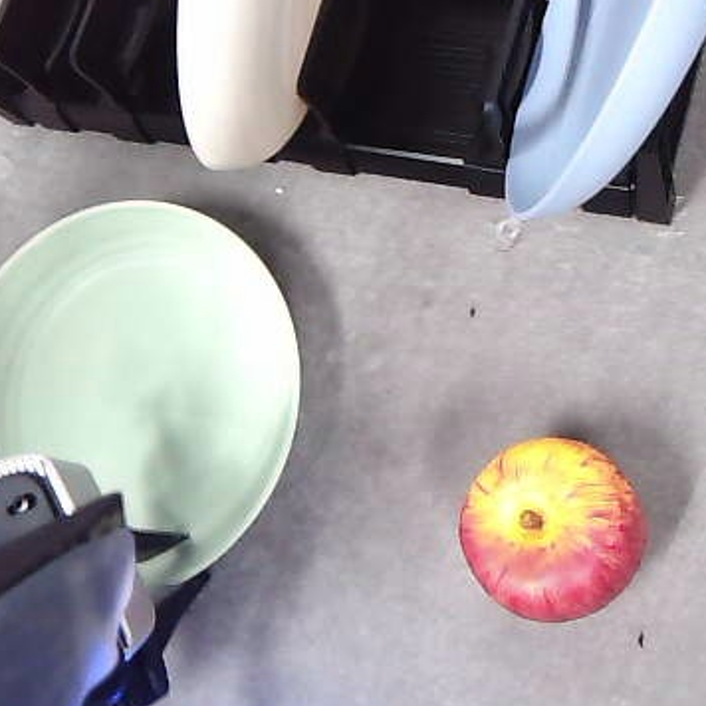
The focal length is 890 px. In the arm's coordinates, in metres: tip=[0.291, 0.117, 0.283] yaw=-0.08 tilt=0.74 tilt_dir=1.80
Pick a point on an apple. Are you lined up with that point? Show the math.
Apple: pixel (554, 530)
Going straight down, the gripper lands at: (602, 597)
Gap right in the image ≈ -0.016 m
Gap up in the image ≈ 0.024 m
Image right, in the arm's axes = (cos(yaw), sin(yaw)) = (cos(-0.08), sin(-0.08)) = (0.997, -0.080)
Image up, in the arm's axes = (-sin(yaw), cos(yaw)) = (0.080, 0.997)
Move = gap right × image right + gap up × image up = -0.016 × (0.997, -0.080) + 0.024 × (0.080, 0.997) = (-0.014, 0.025) m
Target = tip + move = (0.291, 0.117) + (-0.014, 0.025) = (0.277, 0.142) m
Length of the move = √((-0.014)² + 0.025²) = 0.029 m
Lined up (within 0.02 m)? 0.029 ≥ 0.02, so no
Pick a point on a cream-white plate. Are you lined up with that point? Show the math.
Cream-white plate: pixel (246, 12)
Going straight down, the gripper lands at: (602, 597)
Gap right in the image ≈ -0.105 m
Gap up in the image ≈ 0.195 m
Image right, in the arm's axes = (cos(yaw), sin(yaw)) = (cos(-0.08), sin(-0.08)) = (0.997, -0.080)
Image up, in the arm's axes = (-sin(yaw), cos(yaw)) = (0.080, 0.997)
Move = gap right × image right + gap up × image up = -0.105 × (0.997, -0.080) + 0.195 × (0.080, 0.997) = (-0.089, 0.203) m
Target = tip + move = (0.291, 0.117) + (-0.089, 0.203) = (0.202, 0.320) m
Length of the move = √((-0.089)² + 0.203²) = 0.222 m
Lined up (within 0.02 m)? 0.222 ≥ 0.02, so no
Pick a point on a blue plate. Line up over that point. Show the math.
Blue plate: pixel (633, 34)
Going straight down, the gripper lands at: (602, 597)
Gap right in the image ≈ 0.028 m
Gap up in the image ≈ 0.161 m
Image right, in the arm's axes = (cos(yaw), sin(yaw)) = (cos(-0.08), sin(-0.08)) = (0.997, -0.080)
Image up, in the arm's axes = (-sin(yaw), cos(yaw)) = (0.080, 0.997)
Move = gap right × image right + gap up × image up = 0.028 × (0.997, -0.080) + 0.161 × (0.080, 0.997) = (0.041, 0.158) m
Target = tip + move = (0.291, 0.117) + (0.041, 0.158) = (0.332, 0.275) m
Length of the move = √(0.041² + 0.158²) = 0.163 m
Lined up to begin with (within 0.02 m)? 0.163 ≥ 0.02, so no
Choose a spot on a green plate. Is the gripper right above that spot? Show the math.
Green plate: pixel (119, 371)
Going straight down, the gripper lands at: (602, 597)
Gap right in the image ≈ -0.254 m
Gap up in the image ≈ 0.120 m
Image right, in the arm's axes = (cos(yaw), sin(yaw)) = (cos(-0.08), sin(-0.08)) = (0.997, -0.080)
Image up, in the arm's axes = (-sin(yaw), cos(yaw)) = (0.080, 0.997)
Move = gap right × image right + gap up × image up = -0.254 × (0.997, -0.080) + 0.120 × (0.080, 0.997) = (-0.244, 0.140) m
Target = tip + move = (0.291, 0.117) + (-0.244, 0.140) = (0.047, 0.257) m
Length of the move = √((-0.244)² + 0.140²) = 0.281 m
Lined up (within 0.02 m)? 0.281 ≥ 0.02, so no
